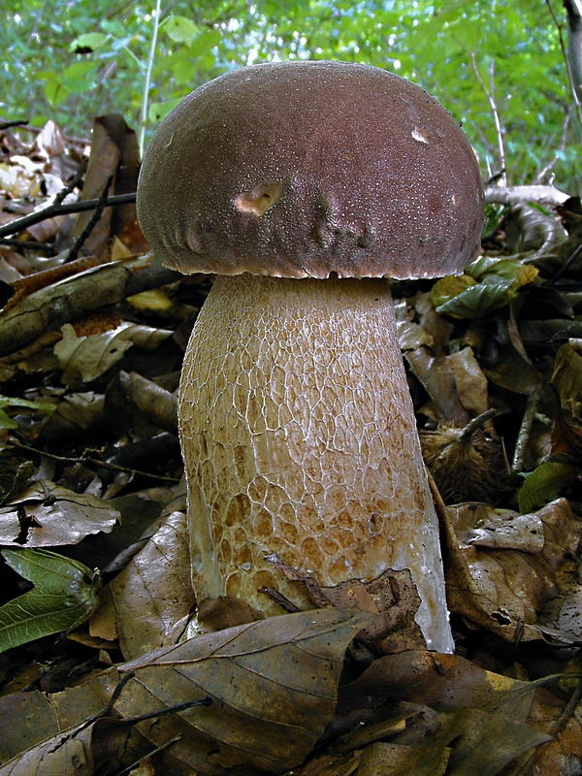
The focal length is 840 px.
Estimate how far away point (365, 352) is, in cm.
23.2
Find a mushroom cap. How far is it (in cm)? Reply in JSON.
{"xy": [312, 177], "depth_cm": 19.8}
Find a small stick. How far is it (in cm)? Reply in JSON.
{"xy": [525, 432], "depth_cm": 29.4}
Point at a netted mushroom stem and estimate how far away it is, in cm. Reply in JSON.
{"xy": [305, 443], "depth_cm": 22.3}
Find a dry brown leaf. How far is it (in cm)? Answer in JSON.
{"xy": [437, 685], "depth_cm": 20.4}
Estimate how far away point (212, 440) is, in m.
0.230
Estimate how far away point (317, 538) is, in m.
0.221
